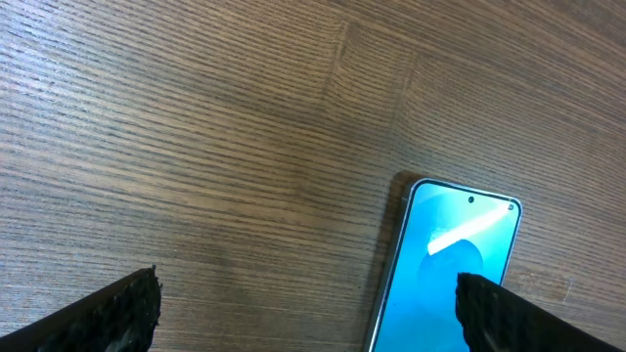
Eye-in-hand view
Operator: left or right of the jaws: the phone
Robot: Right.
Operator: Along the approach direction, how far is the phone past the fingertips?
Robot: About 62 mm.
